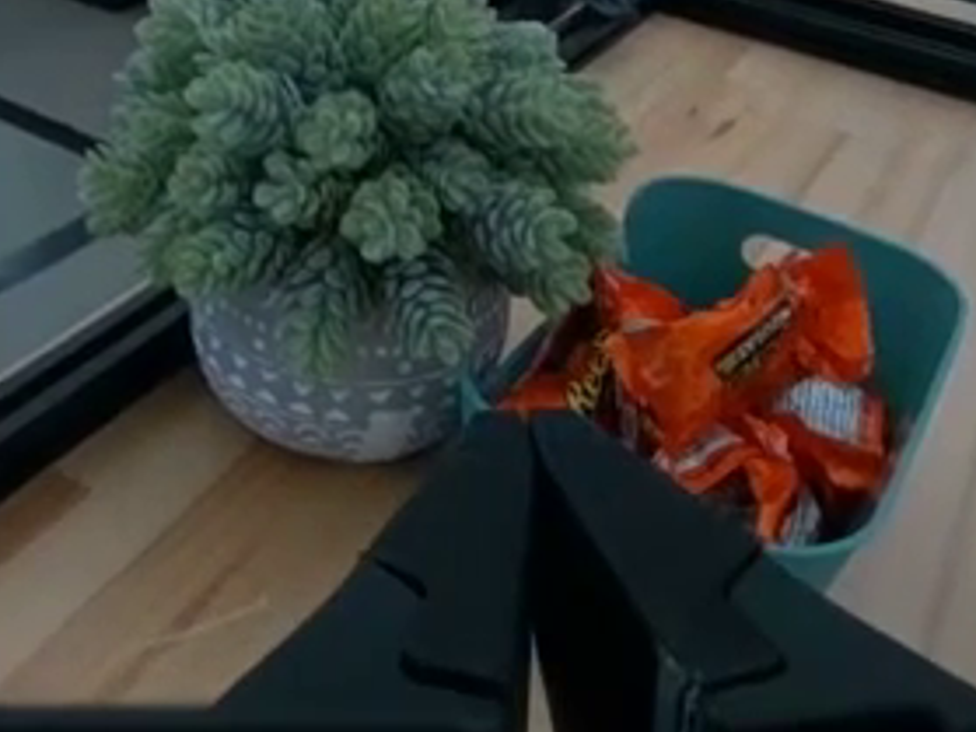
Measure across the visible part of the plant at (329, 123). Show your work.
Actual size ~ 13.2 cm
Edge pixels: (138, 53), (613, 229)
Apparent size = sqrt((613 - 138)**2 + (229 - 53)**2) = 507 px
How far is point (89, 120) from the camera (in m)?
2.291
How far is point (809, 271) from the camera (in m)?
0.306
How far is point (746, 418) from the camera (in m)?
0.291
